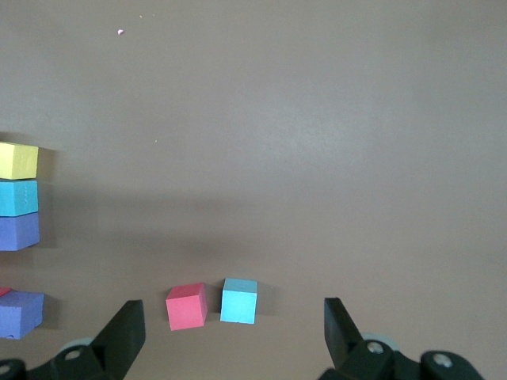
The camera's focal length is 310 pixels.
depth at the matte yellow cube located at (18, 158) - 52.1 cm
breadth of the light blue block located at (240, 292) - 6.1 cm
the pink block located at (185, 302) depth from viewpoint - 54.3 cm
